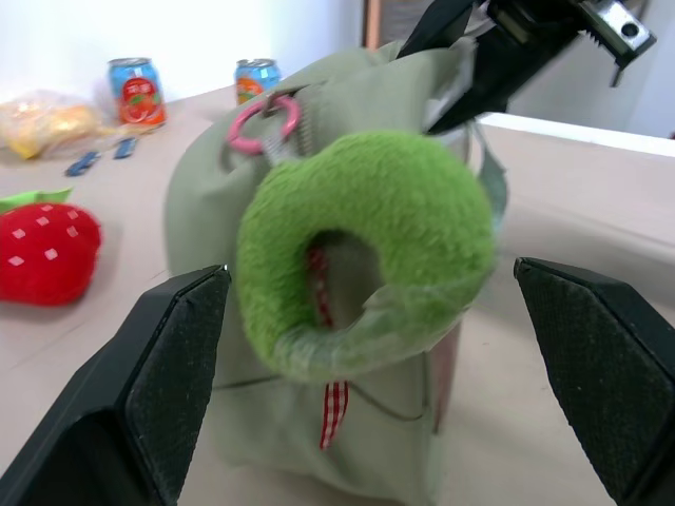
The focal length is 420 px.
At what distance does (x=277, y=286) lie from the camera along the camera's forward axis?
0.11 metres

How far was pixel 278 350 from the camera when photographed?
107 mm

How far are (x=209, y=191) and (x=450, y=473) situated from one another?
0.16 metres

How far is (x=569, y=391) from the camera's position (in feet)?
0.26

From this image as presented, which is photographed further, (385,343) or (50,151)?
(50,151)

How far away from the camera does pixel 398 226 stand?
8.9 centimetres

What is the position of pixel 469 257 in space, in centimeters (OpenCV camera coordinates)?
(2.6, 0.1, 8.6)

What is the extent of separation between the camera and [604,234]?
0.39 metres

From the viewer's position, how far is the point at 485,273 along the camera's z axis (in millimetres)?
88

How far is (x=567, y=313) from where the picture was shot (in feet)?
0.27

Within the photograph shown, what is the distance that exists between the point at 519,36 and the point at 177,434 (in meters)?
0.21

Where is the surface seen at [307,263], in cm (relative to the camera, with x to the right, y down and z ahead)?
(-0.9, 0.3, 11.1)

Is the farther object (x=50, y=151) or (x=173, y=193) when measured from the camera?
(x=50, y=151)

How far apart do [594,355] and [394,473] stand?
0.337 feet

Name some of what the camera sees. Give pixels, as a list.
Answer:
- green plush keychain (365, 253)

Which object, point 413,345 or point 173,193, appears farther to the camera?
point 173,193

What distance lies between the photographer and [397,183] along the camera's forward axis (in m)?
0.09

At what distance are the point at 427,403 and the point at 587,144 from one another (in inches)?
25.61
